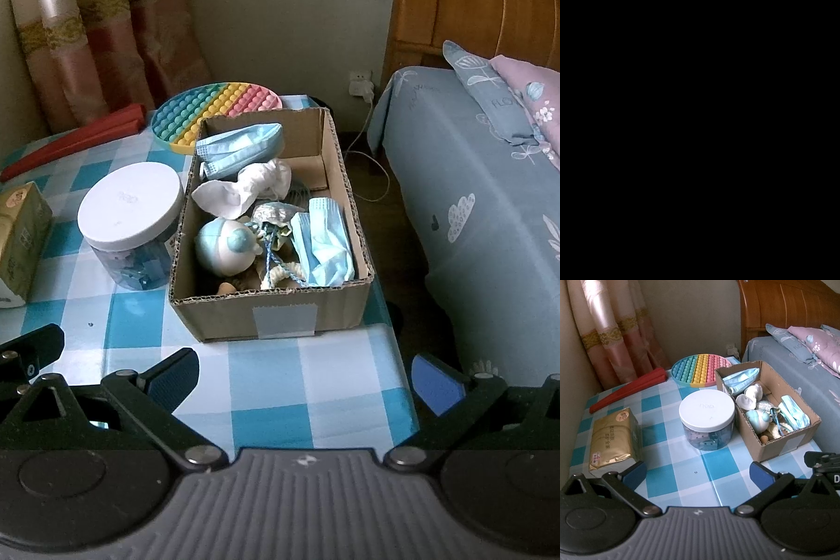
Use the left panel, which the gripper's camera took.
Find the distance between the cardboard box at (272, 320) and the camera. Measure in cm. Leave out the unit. 23.8
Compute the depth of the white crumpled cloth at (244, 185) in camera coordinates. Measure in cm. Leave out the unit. 28.8
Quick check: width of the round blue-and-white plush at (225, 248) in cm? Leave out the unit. 4.9
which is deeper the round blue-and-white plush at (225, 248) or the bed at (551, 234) bed
